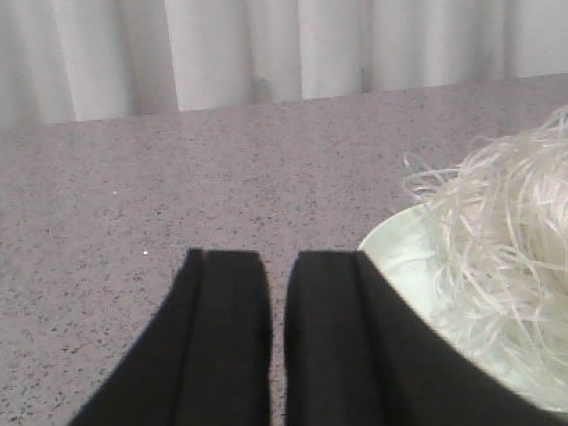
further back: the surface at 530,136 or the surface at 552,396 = the surface at 530,136
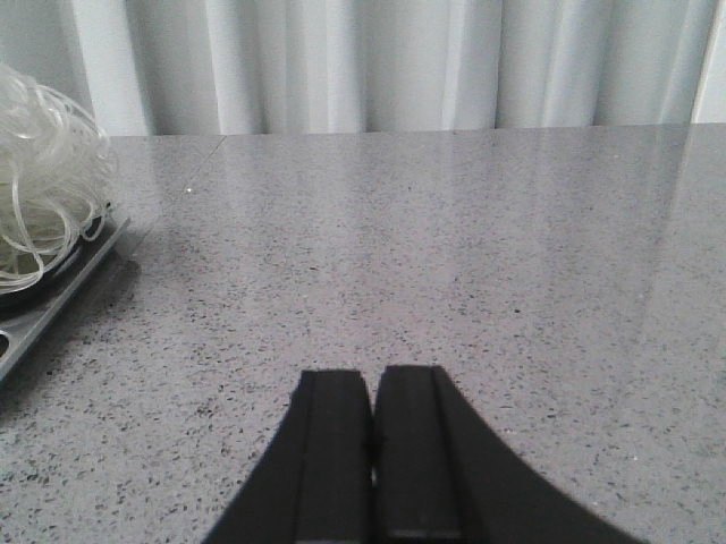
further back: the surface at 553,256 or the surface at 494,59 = the surface at 494,59
